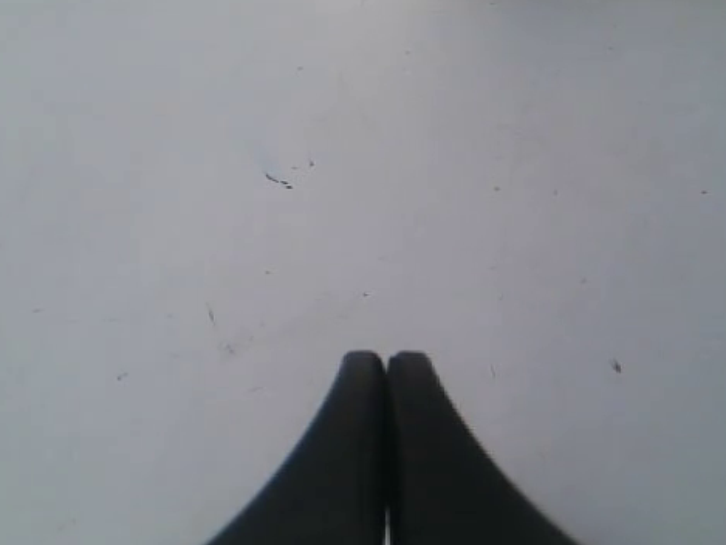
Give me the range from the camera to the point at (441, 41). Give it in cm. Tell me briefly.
From the viewpoint of this photo, the point at (441, 41) is 37.0 cm away.
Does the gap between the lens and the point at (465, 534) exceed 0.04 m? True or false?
True
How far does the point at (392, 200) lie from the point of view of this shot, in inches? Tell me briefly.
From the lens, the point at (392, 200) is about 11.8 in away.
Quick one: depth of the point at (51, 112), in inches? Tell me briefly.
Seen from the camera, the point at (51, 112) lies at a depth of 13.3 in.
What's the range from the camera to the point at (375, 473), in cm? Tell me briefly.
The point at (375, 473) is at a depth of 8.7 cm.
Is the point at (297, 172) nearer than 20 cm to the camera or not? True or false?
False
